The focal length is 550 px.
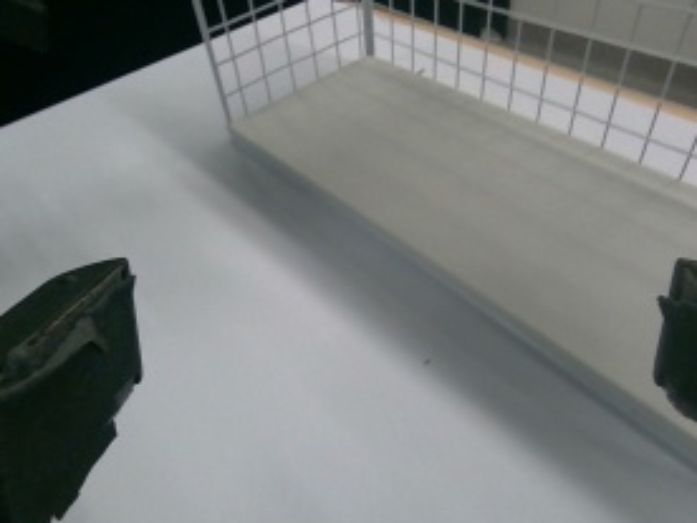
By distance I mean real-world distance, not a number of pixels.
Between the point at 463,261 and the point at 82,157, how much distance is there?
325 mm

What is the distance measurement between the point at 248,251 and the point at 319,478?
154 millimetres

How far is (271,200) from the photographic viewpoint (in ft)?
1.249

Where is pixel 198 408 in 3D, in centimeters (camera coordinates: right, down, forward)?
(-7.5, 7.3, 27.6)

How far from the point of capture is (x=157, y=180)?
41.2 cm

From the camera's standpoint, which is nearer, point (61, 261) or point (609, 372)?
point (609, 372)

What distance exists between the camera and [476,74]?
18.27 inches

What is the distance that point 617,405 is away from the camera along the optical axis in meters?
0.246

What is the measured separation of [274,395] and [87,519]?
3.80 inches

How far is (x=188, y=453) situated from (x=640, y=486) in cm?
19.8

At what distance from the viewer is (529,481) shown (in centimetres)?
23.4

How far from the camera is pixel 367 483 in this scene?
241 mm

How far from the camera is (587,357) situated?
254mm

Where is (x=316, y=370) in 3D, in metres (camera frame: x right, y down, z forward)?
(-0.016, 0.055, 0.283)

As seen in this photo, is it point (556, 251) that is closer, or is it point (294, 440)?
point (294, 440)

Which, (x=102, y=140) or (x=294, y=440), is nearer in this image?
(x=294, y=440)

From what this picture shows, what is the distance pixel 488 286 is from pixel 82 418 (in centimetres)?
24.2

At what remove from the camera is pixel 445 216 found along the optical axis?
331mm

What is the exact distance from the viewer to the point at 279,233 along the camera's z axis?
1.170ft

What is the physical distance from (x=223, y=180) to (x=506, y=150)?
202 millimetres

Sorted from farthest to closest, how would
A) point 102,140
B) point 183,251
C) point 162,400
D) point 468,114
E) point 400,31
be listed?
point 400,31 > point 102,140 > point 468,114 > point 183,251 > point 162,400

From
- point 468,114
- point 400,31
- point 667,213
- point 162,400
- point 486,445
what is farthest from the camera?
point 400,31

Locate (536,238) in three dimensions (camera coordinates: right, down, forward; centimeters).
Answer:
(10.6, -1.3, 30.9)
